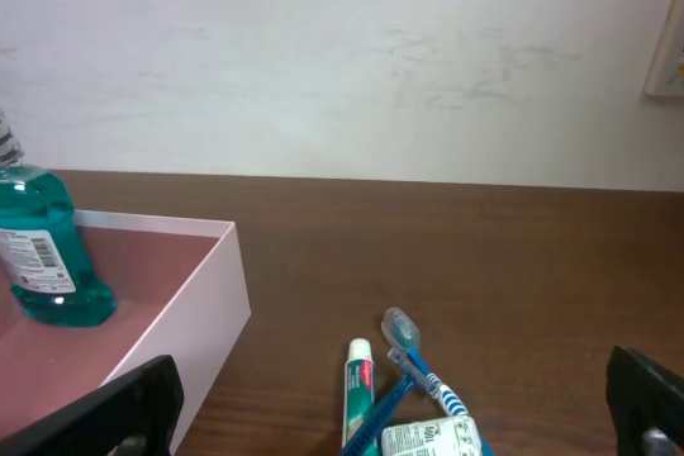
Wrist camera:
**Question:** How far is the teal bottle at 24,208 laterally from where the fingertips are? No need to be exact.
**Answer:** left: 24 cm

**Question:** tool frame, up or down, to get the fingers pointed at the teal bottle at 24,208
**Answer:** down

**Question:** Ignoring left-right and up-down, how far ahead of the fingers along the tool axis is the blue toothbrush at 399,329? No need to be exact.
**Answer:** around 19 cm

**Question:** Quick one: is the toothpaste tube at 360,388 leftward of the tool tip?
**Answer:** yes

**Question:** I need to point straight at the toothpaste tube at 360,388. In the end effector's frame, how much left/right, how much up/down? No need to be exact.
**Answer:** left: 1 cm, down: 14 cm

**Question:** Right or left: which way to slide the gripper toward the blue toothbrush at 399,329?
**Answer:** right

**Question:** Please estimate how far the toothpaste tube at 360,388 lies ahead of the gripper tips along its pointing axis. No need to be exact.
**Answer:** around 13 cm

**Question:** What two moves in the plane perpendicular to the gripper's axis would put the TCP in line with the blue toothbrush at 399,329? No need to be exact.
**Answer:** right: 2 cm, down: 14 cm

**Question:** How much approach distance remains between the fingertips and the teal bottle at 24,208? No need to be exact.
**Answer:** around 18 cm

